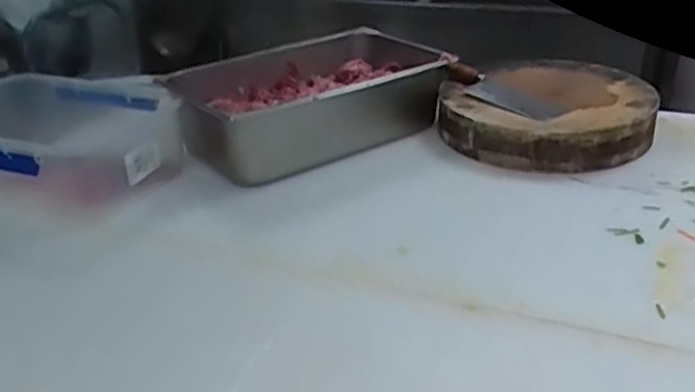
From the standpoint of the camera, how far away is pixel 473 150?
1223mm

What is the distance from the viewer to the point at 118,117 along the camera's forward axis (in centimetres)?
112.4

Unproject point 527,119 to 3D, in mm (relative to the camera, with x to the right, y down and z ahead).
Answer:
(312, -133, 1175)

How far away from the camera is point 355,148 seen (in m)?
1.264

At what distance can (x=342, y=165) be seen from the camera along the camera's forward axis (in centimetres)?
122.4

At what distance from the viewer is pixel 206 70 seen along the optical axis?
1.313 meters

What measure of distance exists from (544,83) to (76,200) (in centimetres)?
87.1

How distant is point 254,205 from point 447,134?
408mm

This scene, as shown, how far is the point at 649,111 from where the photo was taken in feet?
3.923

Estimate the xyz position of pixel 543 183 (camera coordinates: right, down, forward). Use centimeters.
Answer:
(33.2, -2.1, 114.6)

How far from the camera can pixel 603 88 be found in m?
1.285

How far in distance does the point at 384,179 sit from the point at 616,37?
1.268m

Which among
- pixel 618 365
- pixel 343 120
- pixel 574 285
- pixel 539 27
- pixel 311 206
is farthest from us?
pixel 539 27

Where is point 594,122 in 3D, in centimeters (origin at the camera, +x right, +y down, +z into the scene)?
(42.0, -12.6, 115.6)

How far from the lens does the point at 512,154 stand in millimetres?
1165

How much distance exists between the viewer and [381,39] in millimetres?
1487

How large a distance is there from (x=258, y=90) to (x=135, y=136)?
0.349 meters

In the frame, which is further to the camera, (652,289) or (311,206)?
(311,206)

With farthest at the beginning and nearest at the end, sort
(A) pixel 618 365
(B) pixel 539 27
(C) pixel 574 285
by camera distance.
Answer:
1. (B) pixel 539 27
2. (C) pixel 574 285
3. (A) pixel 618 365

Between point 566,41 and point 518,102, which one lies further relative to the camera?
point 566,41

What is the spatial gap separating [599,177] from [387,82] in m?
0.408

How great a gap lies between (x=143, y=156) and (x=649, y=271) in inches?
31.32

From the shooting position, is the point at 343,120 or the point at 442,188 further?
the point at 343,120
